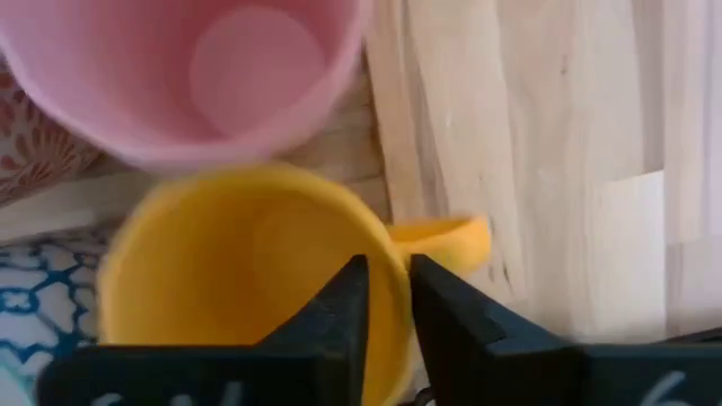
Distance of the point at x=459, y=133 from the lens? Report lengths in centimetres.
roughly 20.2 cm
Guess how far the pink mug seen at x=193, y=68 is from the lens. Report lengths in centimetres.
roughly 17.6 cm
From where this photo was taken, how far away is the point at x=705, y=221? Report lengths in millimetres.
roughly 228 mm
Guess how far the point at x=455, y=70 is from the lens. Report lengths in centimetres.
roughly 19.5 cm
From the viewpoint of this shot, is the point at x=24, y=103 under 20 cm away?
yes
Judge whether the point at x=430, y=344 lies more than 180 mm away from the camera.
no
